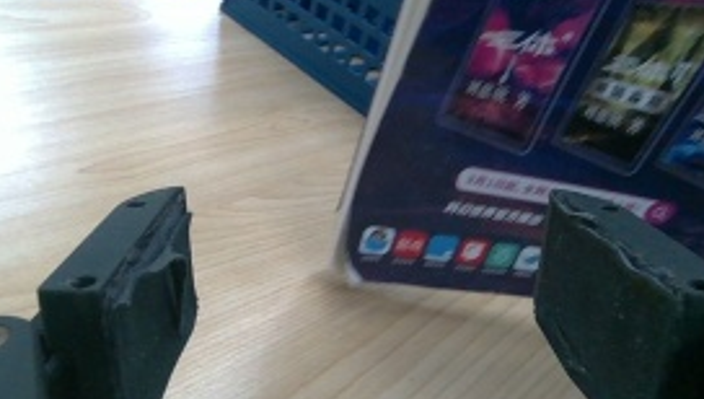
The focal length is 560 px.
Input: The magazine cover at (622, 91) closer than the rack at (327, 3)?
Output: Yes.
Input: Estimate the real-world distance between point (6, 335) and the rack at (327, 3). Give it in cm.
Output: 37.6 cm.
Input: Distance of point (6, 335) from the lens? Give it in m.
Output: 0.067 m.
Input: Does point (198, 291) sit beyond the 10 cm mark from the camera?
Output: Yes.
